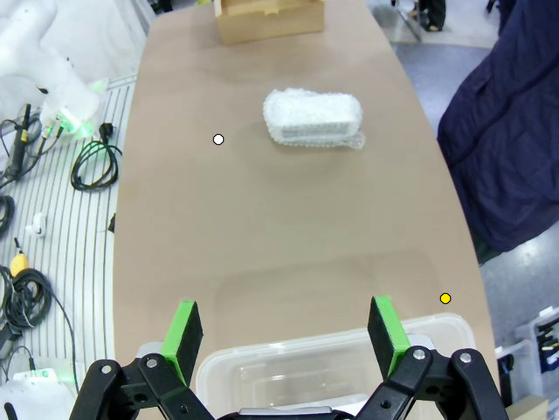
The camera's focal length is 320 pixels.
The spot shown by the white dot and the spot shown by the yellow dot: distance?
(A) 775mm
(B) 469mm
B
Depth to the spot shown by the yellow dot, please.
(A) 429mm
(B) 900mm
A
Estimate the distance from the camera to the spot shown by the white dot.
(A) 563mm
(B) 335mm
A
